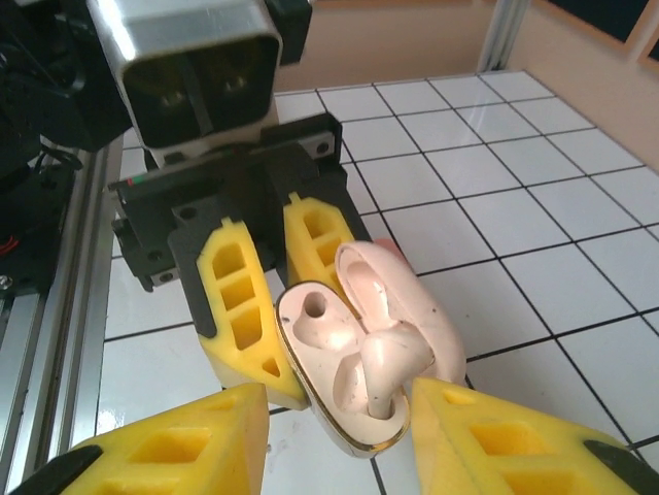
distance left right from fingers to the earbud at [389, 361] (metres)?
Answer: 0.013 m right
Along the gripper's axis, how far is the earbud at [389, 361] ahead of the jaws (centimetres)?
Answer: 0.9 cm
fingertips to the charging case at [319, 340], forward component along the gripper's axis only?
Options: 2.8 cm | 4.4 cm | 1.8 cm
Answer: 2.8 cm
